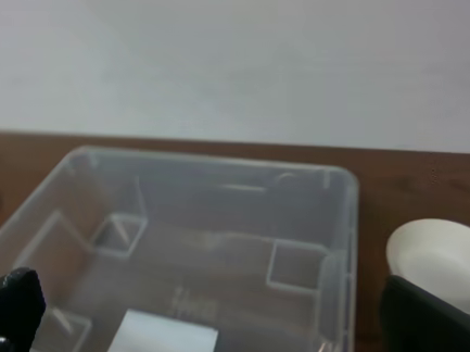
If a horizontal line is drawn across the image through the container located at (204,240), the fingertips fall below it.
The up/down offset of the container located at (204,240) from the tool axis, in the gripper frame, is 0.23 m down.
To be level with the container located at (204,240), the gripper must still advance 0.36 m.
